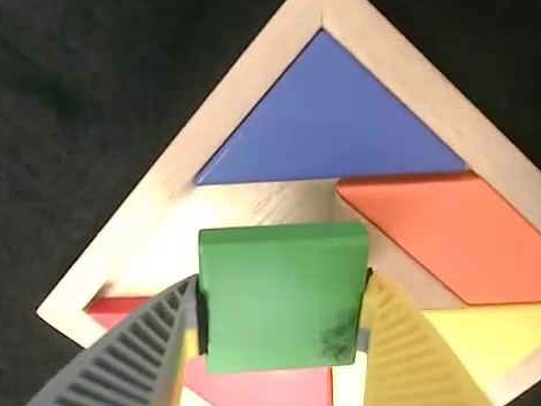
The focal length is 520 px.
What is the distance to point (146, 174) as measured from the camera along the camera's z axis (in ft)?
0.443

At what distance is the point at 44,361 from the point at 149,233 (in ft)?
0.191

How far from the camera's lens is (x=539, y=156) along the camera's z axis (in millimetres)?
132

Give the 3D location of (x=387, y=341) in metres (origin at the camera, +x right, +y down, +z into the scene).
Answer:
(0.023, 0.027, 0.104)

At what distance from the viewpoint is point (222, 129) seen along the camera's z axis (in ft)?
0.411

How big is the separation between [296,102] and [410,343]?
5.8 cm

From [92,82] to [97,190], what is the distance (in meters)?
0.028

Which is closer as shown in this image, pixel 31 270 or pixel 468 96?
pixel 468 96

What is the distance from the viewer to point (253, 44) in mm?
117

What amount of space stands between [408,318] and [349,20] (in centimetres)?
6.5

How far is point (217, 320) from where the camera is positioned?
118mm

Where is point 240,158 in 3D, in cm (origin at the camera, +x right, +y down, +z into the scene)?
(-0.7, -1.1, 12.8)

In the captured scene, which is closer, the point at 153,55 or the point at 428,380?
the point at 428,380

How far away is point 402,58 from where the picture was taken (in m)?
0.118

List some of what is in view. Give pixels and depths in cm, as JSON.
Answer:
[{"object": "orange parallelogram", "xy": [464, 236], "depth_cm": 13.4}, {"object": "green square", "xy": [283, 332], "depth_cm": 12.1}, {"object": "square wooden tray", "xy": [222, 116], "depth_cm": 12.4}, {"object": "blue triangle", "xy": [333, 116], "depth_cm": 12.3}, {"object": "yellow triangle", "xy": [499, 332], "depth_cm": 14.6}]

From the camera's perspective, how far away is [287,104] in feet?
0.401

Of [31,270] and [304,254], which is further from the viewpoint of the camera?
[31,270]

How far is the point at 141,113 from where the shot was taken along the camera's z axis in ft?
0.423
